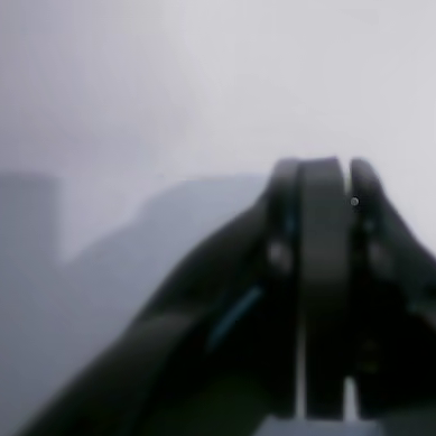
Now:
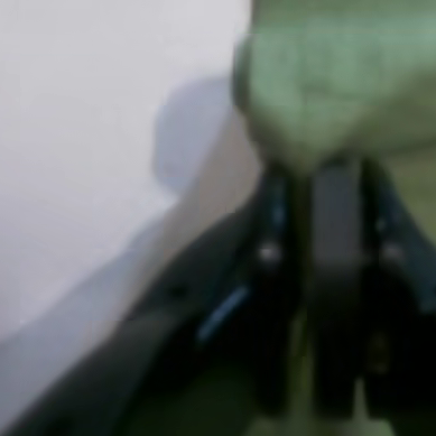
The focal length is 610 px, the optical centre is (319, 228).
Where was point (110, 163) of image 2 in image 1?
out of view
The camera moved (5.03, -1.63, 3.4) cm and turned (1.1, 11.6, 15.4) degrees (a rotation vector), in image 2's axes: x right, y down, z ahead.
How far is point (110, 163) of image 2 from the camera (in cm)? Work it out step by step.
Same point in image 1: out of view, so can't triangulate
Depth ≈ 12.0 cm
